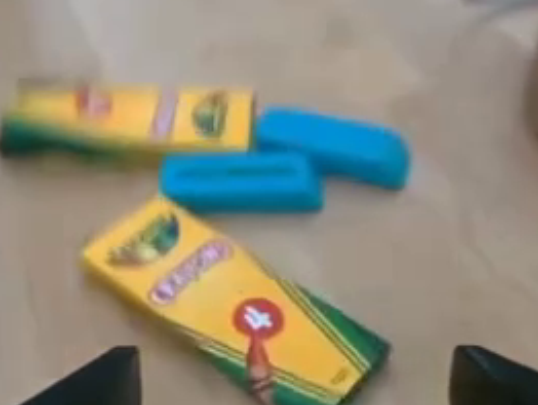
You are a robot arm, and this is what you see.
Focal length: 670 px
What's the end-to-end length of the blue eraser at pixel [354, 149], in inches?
2.3 inches
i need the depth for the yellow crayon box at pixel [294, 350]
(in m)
0.190 meters
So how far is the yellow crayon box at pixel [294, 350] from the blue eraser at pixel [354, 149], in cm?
9.3 centimeters
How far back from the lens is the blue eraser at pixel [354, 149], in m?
0.248 meters
